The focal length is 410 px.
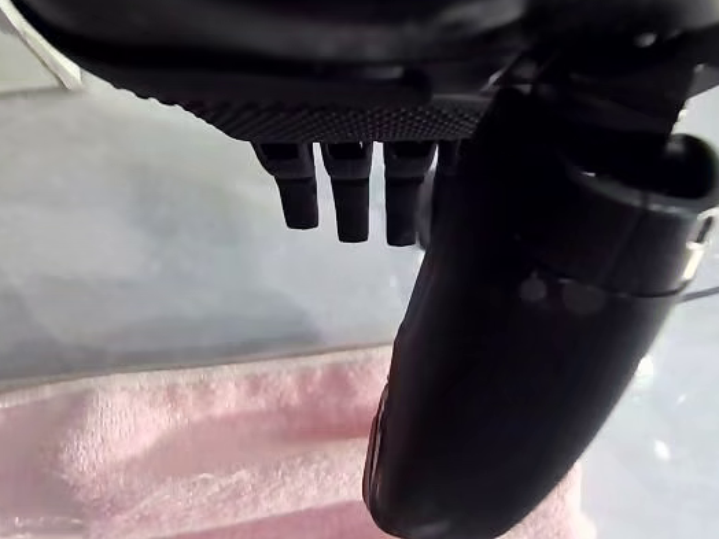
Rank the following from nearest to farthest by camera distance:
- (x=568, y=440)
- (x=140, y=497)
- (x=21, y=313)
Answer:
(x=568, y=440), (x=140, y=497), (x=21, y=313)

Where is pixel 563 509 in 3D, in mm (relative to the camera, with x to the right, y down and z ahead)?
(97, 115, 189)

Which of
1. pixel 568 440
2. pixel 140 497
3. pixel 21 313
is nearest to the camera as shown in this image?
pixel 568 440

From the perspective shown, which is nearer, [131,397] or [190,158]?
[131,397]

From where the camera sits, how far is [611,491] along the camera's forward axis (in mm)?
256

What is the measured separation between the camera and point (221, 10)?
43 millimetres

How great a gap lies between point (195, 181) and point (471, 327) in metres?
0.248

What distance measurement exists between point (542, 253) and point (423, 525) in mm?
69

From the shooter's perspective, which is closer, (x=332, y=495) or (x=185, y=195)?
(x=332, y=495)

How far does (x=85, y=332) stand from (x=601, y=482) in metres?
0.328

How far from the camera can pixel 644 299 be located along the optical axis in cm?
4.7

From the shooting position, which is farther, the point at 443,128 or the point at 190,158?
the point at 190,158

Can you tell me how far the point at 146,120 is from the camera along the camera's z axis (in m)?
0.275

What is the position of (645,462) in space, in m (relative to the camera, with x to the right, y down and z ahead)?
(0.193, 0.131, 0.261)

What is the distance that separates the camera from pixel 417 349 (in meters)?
0.071

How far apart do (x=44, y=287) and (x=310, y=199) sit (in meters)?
0.189

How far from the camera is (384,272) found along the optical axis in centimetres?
26.9

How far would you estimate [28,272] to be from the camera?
0.257m

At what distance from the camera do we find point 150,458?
183 millimetres

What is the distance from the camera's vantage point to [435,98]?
5.1cm

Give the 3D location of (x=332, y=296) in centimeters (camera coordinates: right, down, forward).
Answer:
(-1.6, 1.7, 26.5)

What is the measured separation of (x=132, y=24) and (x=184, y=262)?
232 mm

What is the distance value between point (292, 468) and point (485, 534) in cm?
11.8
